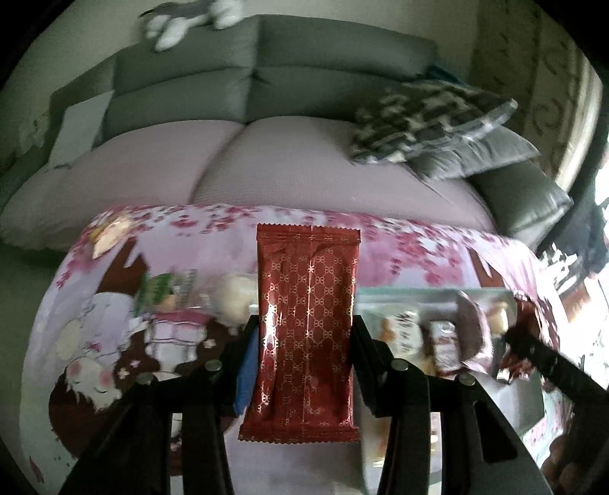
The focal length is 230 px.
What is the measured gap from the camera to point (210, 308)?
0.23m

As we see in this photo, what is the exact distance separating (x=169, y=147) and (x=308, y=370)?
0.73 meters

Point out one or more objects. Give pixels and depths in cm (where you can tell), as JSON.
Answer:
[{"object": "grey sofa", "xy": [266, 102], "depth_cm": 72.3}, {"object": "tabletop", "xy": [418, 255], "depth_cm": 33.6}, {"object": "pale green tray", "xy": [437, 295], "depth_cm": 27.3}, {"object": "dark red snack packet", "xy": [306, 324], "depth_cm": 10.9}, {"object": "plush toy", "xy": [190, 19]}]

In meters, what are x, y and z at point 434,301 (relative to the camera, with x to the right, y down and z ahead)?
(0.177, 0.053, 0.279)

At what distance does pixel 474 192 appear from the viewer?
48.5 centimetres

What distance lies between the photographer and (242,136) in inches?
24.48

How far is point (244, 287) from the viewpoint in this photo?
23.9cm

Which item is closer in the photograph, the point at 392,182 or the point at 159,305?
the point at 159,305

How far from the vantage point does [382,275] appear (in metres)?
0.31

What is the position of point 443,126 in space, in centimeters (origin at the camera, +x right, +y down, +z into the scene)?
(29.5, -28.6, 36.6)

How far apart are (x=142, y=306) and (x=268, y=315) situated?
8.45 inches

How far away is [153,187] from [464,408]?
23.55 inches

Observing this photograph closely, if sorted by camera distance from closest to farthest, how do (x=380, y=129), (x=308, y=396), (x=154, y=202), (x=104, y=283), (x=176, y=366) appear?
(x=308, y=396)
(x=176, y=366)
(x=104, y=283)
(x=154, y=202)
(x=380, y=129)

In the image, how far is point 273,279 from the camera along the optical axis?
11.6cm

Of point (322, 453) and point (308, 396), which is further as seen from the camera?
point (322, 453)

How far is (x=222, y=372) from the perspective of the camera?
0.248 ft

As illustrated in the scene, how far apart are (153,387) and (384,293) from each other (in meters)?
0.25

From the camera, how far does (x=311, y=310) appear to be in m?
0.11
